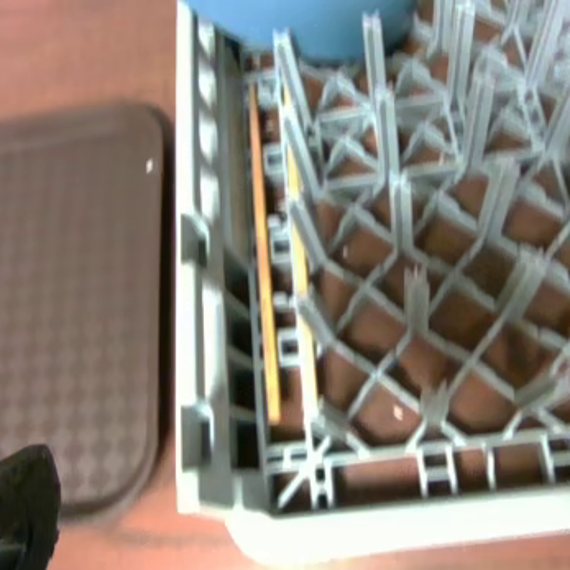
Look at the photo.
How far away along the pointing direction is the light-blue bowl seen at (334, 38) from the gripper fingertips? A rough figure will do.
Around 11 in

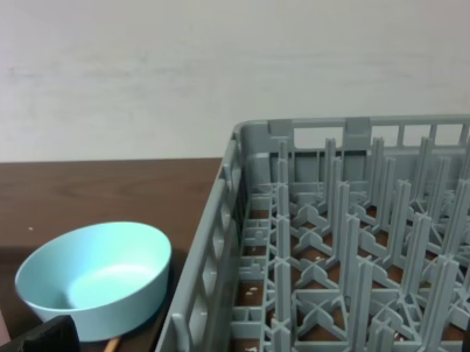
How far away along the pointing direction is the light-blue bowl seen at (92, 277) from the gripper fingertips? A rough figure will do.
Around 9 in

